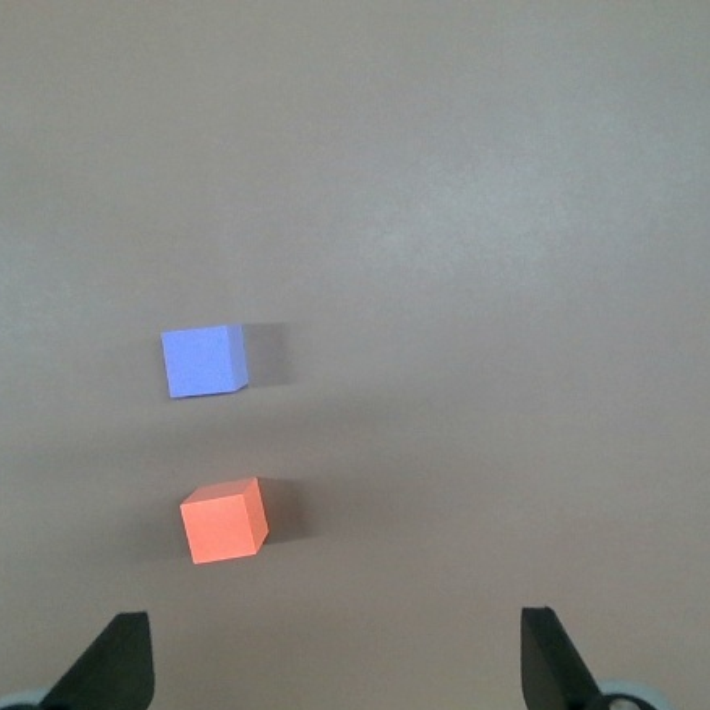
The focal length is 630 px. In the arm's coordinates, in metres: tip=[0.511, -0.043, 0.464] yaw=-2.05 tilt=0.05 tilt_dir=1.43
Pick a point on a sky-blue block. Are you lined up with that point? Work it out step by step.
Sky-blue block: at (206, 363)
Where the gripper would land: (385, 388)
Gap right in the picture ≈ -0.161 m
Gap up in the picture ≈ 0.032 m
Picture right, in the arm's axes = (cos(yaw), sin(yaw)) = (cos(-2.05), sin(-2.05)) = (-0.461, -0.887)
Picture up, in the arm's axes = (-sin(yaw), cos(yaw)) = (0.887, -0.461)
Move = gap right × picture right + gap up × picture up = -0.161 × (-0.461, -0.887) + 0.032 × (0.887, -0.461) = (0.103, 0.128) m
Goal = tip + move = (0.511, -0.043) + (0.103, 0.128) = (0.614, 0.085) m
Distance to move = √(0.103² + 0.128²) = 0.164 m
Lined up (within 0.02 m)? 0.164 ≥ 0.02, so no
